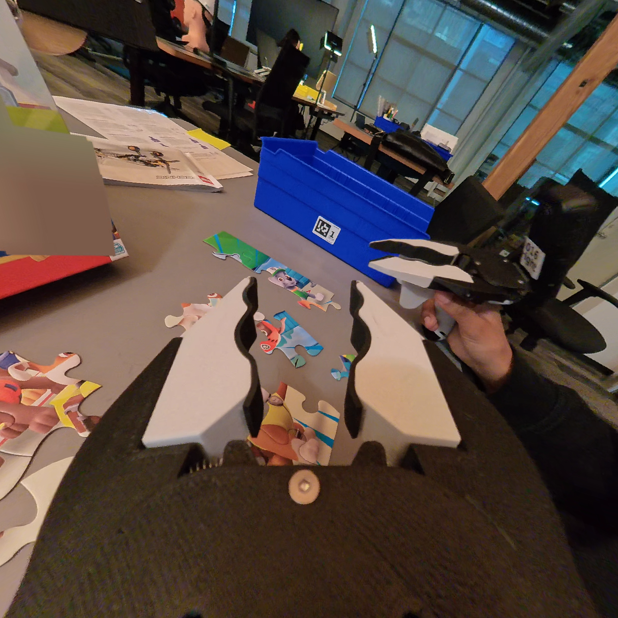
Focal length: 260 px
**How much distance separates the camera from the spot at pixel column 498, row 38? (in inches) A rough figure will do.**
186 inches

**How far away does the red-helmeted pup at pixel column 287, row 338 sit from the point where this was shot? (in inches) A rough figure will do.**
10 inches

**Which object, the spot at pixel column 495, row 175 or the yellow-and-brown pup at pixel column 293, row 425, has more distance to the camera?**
The spot at pixel column 495, row 175

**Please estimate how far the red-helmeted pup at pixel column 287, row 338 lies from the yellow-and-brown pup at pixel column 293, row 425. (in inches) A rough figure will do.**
3 inches

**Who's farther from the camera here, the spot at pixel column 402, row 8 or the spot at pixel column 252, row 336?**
The spot at pixel column 402, row 8

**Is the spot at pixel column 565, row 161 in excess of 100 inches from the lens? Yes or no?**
Yes

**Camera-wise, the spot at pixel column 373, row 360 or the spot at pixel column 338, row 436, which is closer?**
The spot at pixel column 373, row 360

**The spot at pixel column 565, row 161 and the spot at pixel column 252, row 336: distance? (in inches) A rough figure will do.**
255 inches

